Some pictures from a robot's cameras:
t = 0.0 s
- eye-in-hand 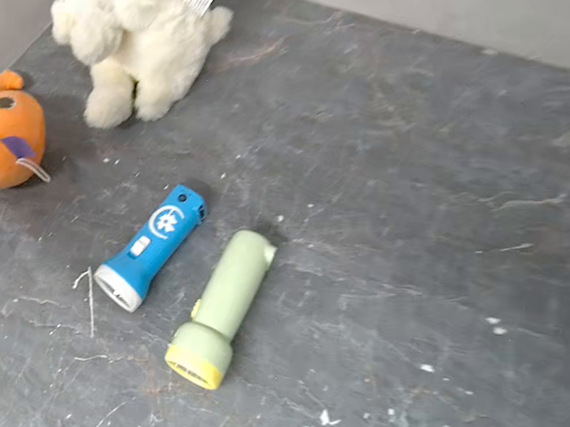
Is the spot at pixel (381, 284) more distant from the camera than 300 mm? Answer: Yep
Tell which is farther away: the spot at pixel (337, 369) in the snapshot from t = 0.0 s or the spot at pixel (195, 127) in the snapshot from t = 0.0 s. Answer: The spot at pixel (195, 127) in the snapshot from t = 0.0 s
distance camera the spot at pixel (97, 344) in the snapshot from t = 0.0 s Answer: 382 mm
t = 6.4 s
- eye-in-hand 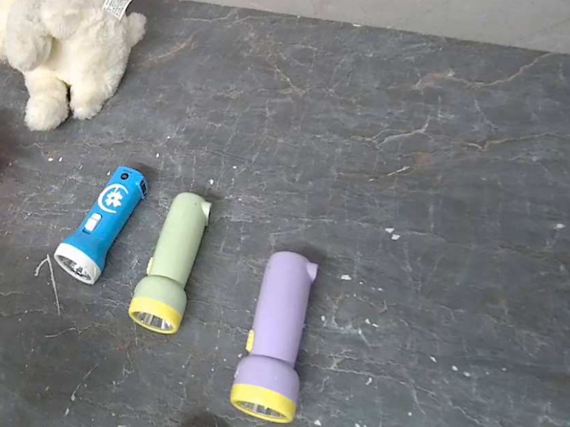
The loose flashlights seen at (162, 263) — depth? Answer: 389 mm
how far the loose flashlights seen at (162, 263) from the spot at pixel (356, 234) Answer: 166 mm
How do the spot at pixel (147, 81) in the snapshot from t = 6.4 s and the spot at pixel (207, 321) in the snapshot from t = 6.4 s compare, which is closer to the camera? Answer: The spot at pixel (207, 321) in the snapshot from t = 6.4 s
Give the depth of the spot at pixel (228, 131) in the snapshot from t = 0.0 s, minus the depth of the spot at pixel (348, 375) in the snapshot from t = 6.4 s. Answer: 109 mm
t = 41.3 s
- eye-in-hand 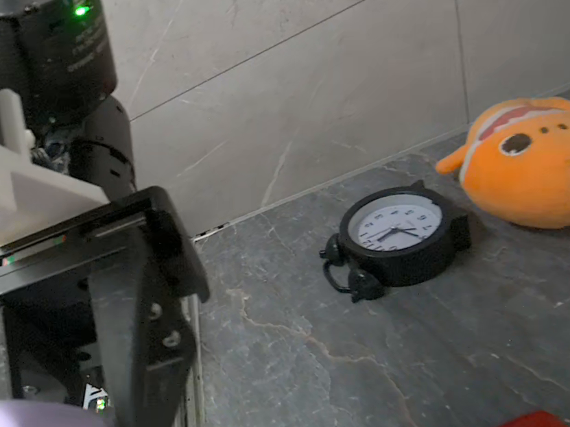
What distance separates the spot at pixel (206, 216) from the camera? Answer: 786 mm
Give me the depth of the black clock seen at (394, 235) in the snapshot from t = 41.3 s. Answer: 547 mm
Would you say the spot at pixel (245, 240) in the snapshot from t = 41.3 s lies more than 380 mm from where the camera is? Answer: Yep
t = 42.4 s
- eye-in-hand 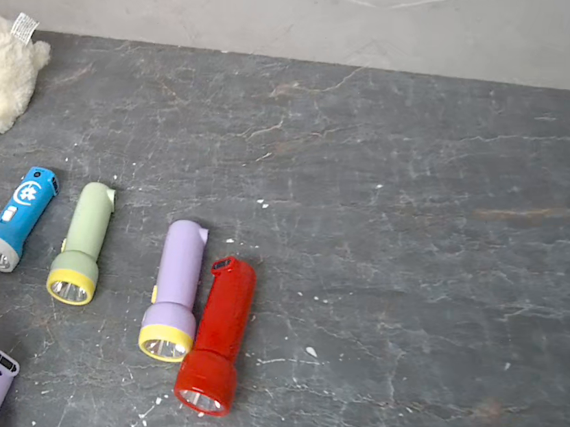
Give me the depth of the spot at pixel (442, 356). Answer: 411 mm
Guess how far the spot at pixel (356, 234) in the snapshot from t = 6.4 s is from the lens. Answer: 436 mm
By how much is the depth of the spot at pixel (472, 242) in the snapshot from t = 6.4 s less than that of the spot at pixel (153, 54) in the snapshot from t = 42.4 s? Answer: 193 mm
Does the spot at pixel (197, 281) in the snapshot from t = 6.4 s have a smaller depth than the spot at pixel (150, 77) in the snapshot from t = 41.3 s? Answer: Yep
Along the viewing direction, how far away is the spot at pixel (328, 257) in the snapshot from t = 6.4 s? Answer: 426 mm
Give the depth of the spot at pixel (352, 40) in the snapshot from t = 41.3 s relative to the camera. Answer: 689 mm
